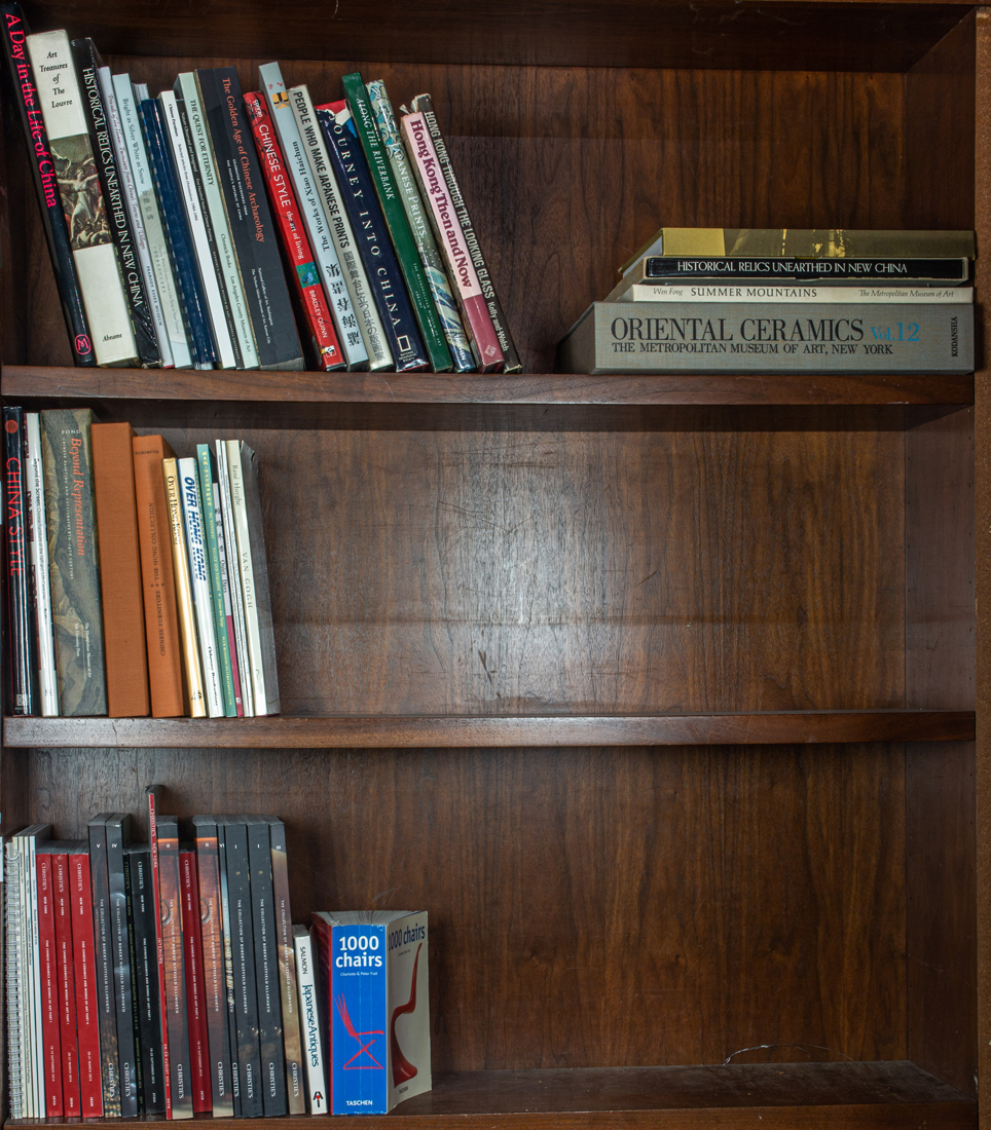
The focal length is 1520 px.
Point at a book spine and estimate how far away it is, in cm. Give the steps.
Location: (767, 339)
Endpoints: (563, 342), (970, 339)
Size in the image = sqrt((970 - 563)**2 + (342 - 339)**2) = 407 px
True size ~ 38.7 cm
Distance = focal length * true size / size in the image = 1520 * 38.7 / 407 = 144.5 cm
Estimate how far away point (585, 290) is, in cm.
160.1
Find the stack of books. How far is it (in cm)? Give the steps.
Location: (783, 303)
Endpoints: (570, 330), (973, 293)
Size in the image = sqrt((973 - 570)**2 + (330 - 293)**2) = 405 px
True size ~ 38.7 cm
Distance = focal length * true size / size in the image = 1520 * 38.7 / 405 = 145.2 cm
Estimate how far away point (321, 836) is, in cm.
156.7
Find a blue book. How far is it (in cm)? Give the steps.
Location: (371, 237)
Endpoints: (330, 104), (414, 369)
Size in the image = sqrt((414 - 330)**2 + (369 - 104)**2) = 278 px
True size ~ 26.5 cm
Distance = focal length * true size / size in the image = 1520 * 26.5 / 278 = 144.9 cm
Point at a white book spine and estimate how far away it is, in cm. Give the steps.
Location: (792, 293)
Endpoints: (616, 293), (971, 296)
Size in the image = sqrt((971 - 616)**2 + (296 - 293)**2) = 355 px
True size ~ 34.0 cm
Distance = focal length * true size / size in the image = 1520 * 34.0 / 355 = 145.6 cm
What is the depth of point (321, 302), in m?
1.439
